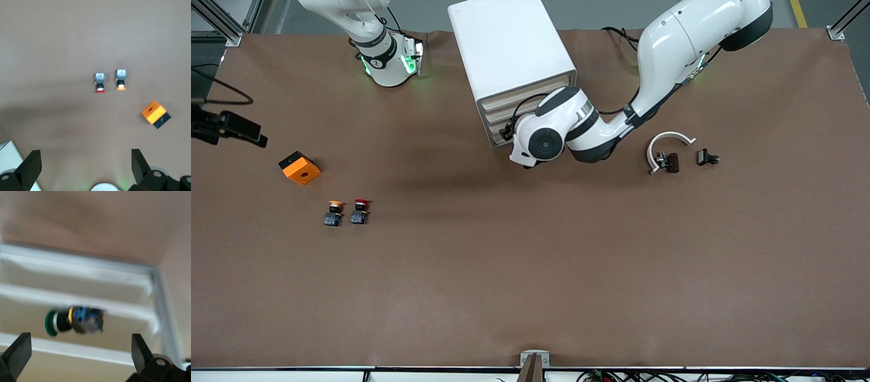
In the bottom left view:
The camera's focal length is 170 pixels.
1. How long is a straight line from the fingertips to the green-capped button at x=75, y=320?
The green-capped button at x=75, y=320 is 0.062 meters away.
